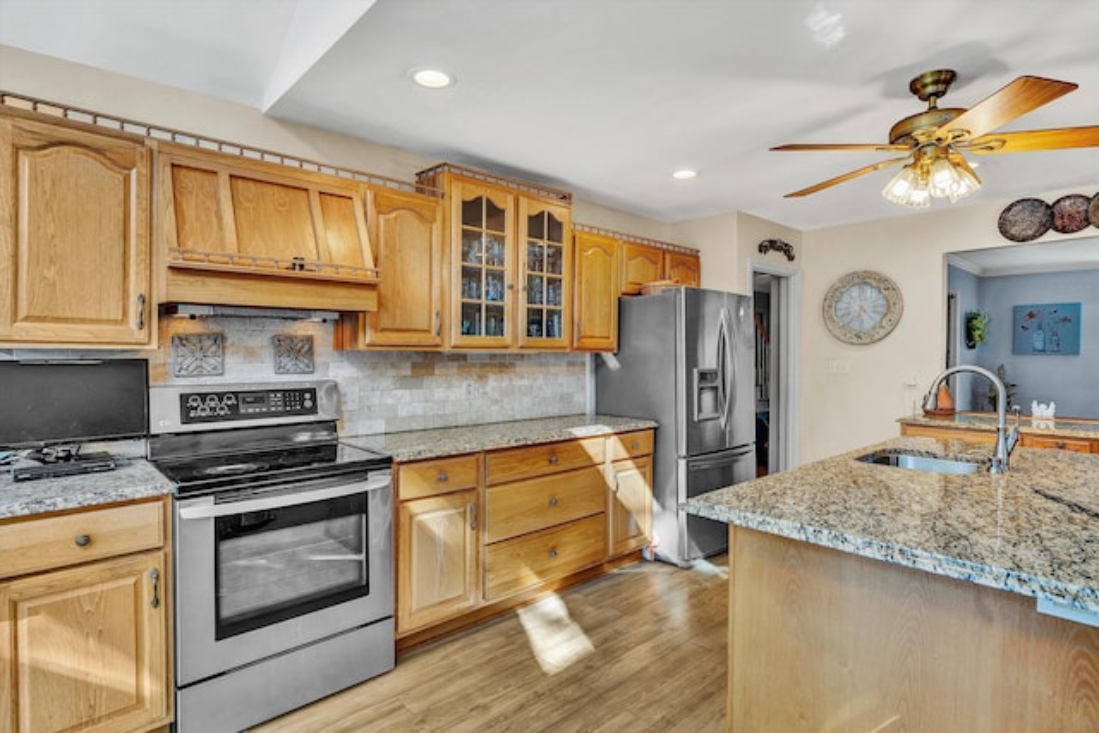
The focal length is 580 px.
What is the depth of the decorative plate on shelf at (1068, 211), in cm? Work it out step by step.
Endpoints: (1071, 194), (1071, 234)
Physical size ≈ 25.1 cm
Size in the image = 234 − 194 = 40 px
Distance from the camera = focal length × physical size ÷ size in the image = 580 × 25.1 ÷ 40 = 363.9 cm
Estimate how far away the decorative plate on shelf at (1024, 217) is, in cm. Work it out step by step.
Endpoints: (997, 221), (1052, 220)
Physical size ≈ 36.1 cm
Size in the image = √((1052 − 997)² + (221 − 220)²) = 55 px
Distance from the camera = focal length × physical size ÷ size in the image = 580 × 36.1 ÷ 55 = 380.7 cm
